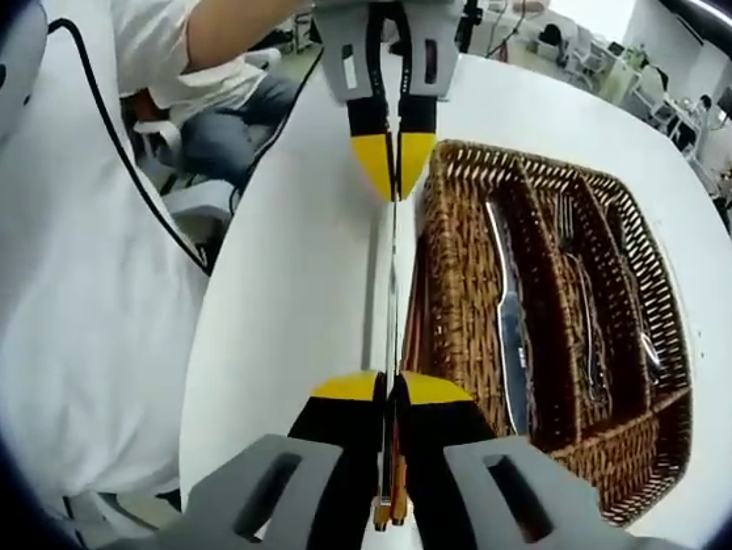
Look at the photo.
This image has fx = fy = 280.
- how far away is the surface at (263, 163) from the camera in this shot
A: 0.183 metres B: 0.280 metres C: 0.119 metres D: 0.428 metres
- B
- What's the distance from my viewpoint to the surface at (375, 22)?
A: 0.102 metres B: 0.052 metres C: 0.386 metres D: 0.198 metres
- A
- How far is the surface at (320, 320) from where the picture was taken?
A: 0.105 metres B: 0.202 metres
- B
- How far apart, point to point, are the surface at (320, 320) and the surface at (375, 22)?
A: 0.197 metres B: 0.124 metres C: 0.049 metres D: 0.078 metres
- A
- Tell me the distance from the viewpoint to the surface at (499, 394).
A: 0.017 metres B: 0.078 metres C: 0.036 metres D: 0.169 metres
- D
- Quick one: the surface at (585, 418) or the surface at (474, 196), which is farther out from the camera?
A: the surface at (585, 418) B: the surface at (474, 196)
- B
